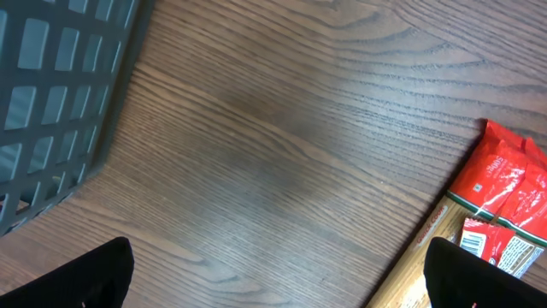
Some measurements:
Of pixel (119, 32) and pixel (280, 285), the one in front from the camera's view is pixel (119, 32).
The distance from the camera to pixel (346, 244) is 27.2 cm.
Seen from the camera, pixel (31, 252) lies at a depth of 33.0 cm.
